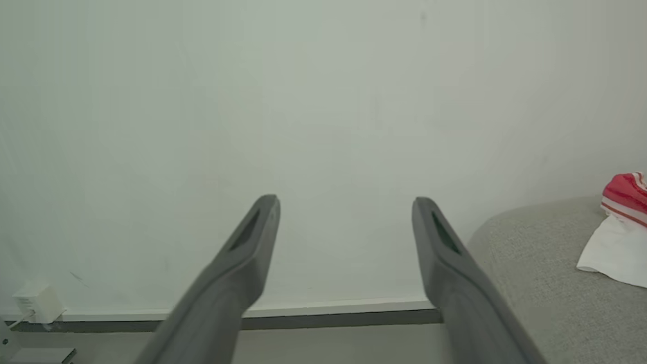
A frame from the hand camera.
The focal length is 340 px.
distance from the surface at (311, 181) to the surface at (338, 326)? 368 millimetres.
Is the surface at (338, 326) more than 1000 millimetres from where the picture was taken? (yes/no) No.
In this picture, how far from the camera is the surface at (587, 179)? 534 millimetres.
What depth does the camera see the surface at (157, 305) at? 860 millimetres.
Which of these two is further from the camera: the surface at (118, 187), the surface at (43, 335)? The surface at (43, 335).
